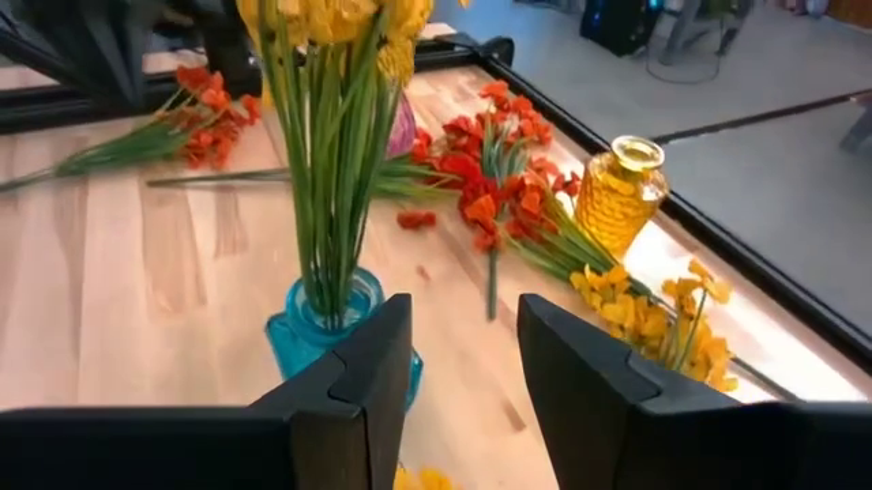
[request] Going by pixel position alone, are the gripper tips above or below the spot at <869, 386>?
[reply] In the image, the gripper tips are above the spot at <869, 386>.
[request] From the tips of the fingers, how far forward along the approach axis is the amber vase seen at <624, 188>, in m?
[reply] 0.267 m or so.
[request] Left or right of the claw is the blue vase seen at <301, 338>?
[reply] Left for the blue vase seen at <301, 338>.
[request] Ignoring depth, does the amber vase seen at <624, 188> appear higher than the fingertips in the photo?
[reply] Yes.
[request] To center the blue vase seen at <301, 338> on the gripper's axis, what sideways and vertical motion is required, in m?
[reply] In the gripper's own frame, pointing the fingers straight at the blue vase seen at <301, 338> calls for a shift of 0.074 m to the left and 0.063 m down.
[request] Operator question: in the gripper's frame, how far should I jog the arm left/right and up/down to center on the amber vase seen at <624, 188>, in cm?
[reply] Move 15.0 cm to the right and 3.4 cm down.
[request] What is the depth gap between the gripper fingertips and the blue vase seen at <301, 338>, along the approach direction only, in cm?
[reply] 8.5 cm from the fingertips.
